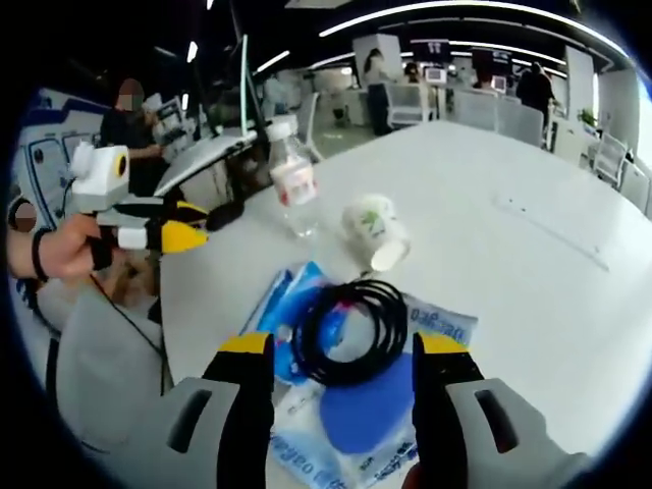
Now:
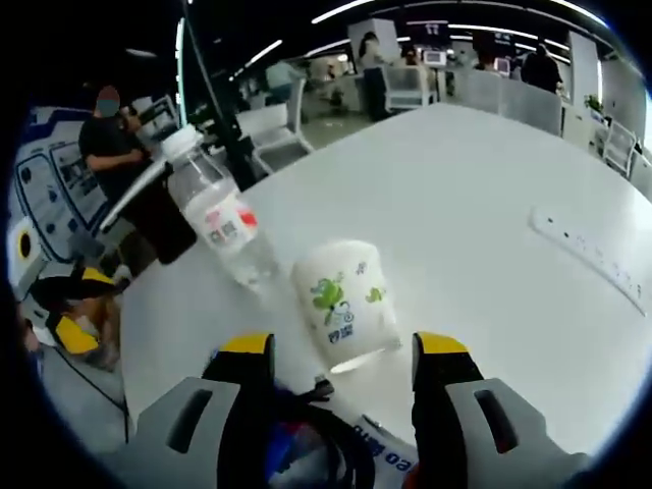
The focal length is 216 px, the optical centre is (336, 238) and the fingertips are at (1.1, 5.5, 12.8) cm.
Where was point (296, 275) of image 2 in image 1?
[348, 212]
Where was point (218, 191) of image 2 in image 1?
[302, 161]
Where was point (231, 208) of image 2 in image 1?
[308, 174]
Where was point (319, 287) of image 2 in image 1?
[364, 215]
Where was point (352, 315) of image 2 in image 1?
[385, 225]
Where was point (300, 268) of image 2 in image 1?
[350, 208]
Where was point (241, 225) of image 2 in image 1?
[311, 186]
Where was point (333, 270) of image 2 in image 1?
[372, 207]
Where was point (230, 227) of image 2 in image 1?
[305, 186]
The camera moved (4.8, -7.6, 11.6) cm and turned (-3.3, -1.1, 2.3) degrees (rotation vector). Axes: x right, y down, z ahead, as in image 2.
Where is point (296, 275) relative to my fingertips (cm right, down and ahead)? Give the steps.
Match in image 1: (348, 212)
Lens distortion: small
Corrected for the turn = (348, 212) rotated by (3.3, 1.1, -2.3) degrees = (351, 199)
Shift in y = 199 - 275 = -76 px
Pixels from centre = 199 - 238 = -39 px
Depth = (focal length * move down - pixels from centre * move ahead) / shift = (216 * (-7.6) - (-39) * 11.6) / (-76) = (-1641.6 - (-452.4)) / (-76) = -1189.2 / (-76) = 15.6 cm
Right of the camera = (x - centre x) * depth / focal length = (296 - 336) * 15.6 / 216 = -2.9 cm
Down from the camera = (y - centre y) * depth / focal length = (275 - 238) * 15.6 / 216 = 2.7 cm
Offset = (right, down, depth) - fingertips = (-2.9, 2.7, 15.6) - (1.1, 5.5, 12.8) = (-4.0, -2.8, 2.8) cm
Between the fingers? no
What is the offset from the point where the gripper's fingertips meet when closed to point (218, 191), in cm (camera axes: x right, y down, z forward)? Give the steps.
Match in image 1: (302, 161)
Lens distortion: too large to triangulate
Depth by eye ≈ 14.8 cm
Right of the camera ≈ -9.3 cm
Down from the camera ≈ -3.7 cm
Offset = (right, down, depth) - fingertips = (-9.3, -3.7, 14.8) - (1.1, 5.5, 12.8) = (-10.4, -9.2, 2.0) cm
Between the fingers? no
